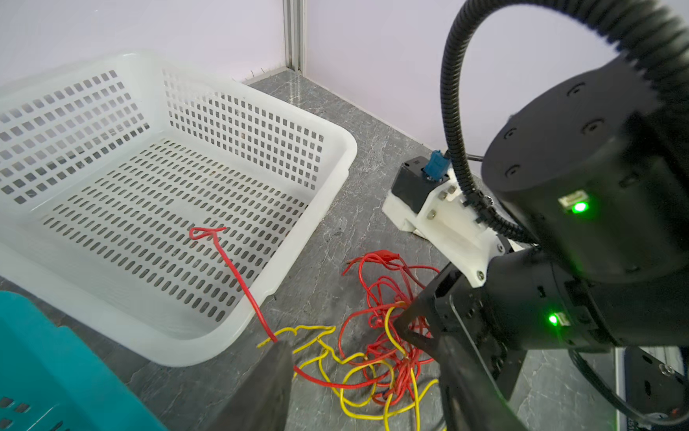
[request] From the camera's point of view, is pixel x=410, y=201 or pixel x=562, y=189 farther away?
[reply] Pixel x=410, y=201.
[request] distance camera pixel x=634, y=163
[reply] About 6.9 cm.
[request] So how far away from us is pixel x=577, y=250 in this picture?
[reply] About 9.2 cm.
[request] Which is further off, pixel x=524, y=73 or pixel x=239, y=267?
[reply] Pixel x=524, y=73.
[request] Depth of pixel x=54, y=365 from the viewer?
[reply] About 15.7 cm.
